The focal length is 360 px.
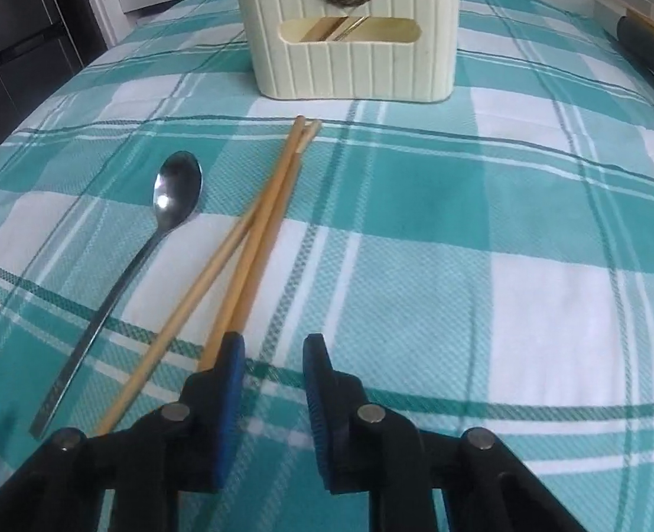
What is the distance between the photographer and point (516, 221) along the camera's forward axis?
177 millimetres

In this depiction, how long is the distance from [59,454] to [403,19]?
0.896 feet

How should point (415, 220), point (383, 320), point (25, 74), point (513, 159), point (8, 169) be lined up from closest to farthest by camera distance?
point (383, 320)
point (415, 220)
point (513, 159)
point (8, 169)
point (25, 74)

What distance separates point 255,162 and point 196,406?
170 millimetres

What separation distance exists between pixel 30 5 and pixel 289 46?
3.033 ft

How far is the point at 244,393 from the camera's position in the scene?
13.3 cm

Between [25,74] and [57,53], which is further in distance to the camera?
[25,74]

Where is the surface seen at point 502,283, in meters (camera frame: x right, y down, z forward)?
(0.083, 0.009, 0.157)

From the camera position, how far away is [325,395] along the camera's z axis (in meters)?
0.09

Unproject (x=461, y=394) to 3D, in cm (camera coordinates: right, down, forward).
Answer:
(5.4, 5.0, 13.0)

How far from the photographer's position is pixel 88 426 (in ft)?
0.40

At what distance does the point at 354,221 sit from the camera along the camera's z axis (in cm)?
18.3

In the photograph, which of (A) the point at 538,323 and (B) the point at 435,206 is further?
(B) the point at 435,206

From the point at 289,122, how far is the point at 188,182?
9.2 centimetres

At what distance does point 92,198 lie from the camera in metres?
0.21

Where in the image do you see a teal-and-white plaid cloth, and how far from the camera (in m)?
(485, 252), 0.168 m

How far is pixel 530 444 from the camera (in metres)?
0.11

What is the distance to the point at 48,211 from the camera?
0.21 m
